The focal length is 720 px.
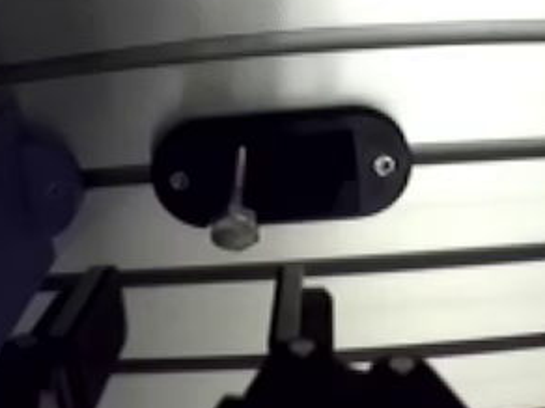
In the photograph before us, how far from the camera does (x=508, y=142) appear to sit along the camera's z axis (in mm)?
289

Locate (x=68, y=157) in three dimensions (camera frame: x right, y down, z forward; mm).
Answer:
(-85, -20, 290)

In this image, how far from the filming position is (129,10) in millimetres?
268

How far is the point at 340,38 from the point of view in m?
0.276

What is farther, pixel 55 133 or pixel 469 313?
pixel 469 313

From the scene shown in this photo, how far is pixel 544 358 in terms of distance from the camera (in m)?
0.328

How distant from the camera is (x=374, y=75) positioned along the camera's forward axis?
0.274 meters

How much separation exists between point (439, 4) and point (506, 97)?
47 mm

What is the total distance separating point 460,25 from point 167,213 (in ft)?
0.474

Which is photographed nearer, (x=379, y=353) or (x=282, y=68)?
(x=282, y=68)

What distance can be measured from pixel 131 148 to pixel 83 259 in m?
0.061

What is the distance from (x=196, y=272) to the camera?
1.063 feet

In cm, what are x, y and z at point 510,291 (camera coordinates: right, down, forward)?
(10.8, 4.0, 31.2)

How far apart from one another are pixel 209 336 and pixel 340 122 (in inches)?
4.87

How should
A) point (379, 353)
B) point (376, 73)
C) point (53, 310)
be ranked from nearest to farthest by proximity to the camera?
point (53, 310), point (376, 73), point (379, 353)

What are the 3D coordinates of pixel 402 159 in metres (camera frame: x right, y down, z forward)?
(0.050, -0.017, 0.276)

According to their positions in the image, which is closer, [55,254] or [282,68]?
[282,68]

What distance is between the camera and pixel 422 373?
123mm

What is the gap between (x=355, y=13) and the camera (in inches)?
10.39

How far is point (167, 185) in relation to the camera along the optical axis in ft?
0.943

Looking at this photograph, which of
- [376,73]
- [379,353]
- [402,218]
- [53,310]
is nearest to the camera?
[53,310]

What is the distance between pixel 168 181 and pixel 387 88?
9.4 centimetres
